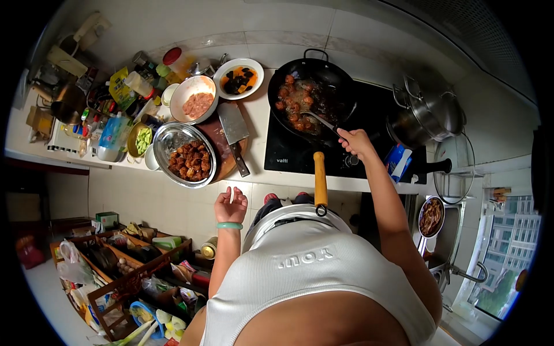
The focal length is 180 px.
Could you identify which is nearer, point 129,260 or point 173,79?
point 173,79

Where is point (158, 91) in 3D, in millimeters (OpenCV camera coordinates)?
(-561, -384, 664)

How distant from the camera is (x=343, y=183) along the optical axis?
2.052 ft

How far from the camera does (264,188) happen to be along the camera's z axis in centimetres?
147.2

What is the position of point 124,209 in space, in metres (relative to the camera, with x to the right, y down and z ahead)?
(-1.846, 0.476, 1.558)

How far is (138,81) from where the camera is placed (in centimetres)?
52.9

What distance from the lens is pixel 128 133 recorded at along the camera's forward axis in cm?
67.4

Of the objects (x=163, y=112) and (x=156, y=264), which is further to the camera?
(x=156, y=264)

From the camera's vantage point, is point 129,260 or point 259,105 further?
point 129,260

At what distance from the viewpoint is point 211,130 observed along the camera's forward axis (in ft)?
2.146

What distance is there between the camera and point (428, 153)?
65.1cm

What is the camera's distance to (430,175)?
666 millimetres

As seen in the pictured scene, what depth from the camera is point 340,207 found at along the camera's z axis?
146.1 cm

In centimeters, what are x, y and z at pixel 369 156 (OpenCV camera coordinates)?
(23.2, -3.5, 38.7)

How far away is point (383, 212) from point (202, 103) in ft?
2.327

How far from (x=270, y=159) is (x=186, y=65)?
1.823ft

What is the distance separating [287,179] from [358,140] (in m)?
0.342

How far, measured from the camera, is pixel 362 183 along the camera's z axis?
2.031ft

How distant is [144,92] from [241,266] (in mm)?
854

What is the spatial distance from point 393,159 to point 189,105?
0.849 m

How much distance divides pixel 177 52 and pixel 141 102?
1.255 ft
